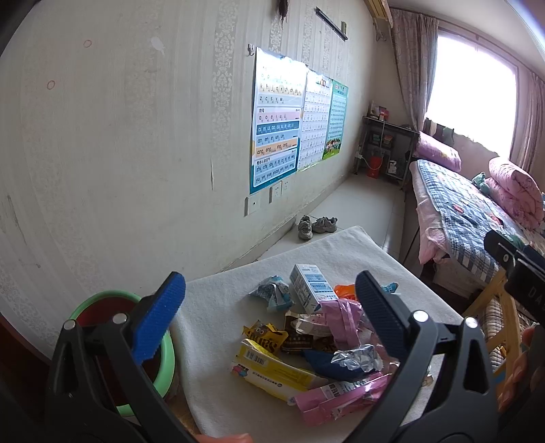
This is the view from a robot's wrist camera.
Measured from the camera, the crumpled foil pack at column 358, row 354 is 8.3 inches away.
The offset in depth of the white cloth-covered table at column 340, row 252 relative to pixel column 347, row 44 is -24.4 inches.
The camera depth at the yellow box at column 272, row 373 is 9.0 inches.
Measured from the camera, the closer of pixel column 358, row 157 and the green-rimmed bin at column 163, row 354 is the green-rimmed bin at column 163, row 354.
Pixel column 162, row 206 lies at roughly 21.0 inches from the camera.
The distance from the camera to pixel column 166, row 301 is 3.3 inches.
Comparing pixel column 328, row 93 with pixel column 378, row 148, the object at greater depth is pixel column 378, row 148.
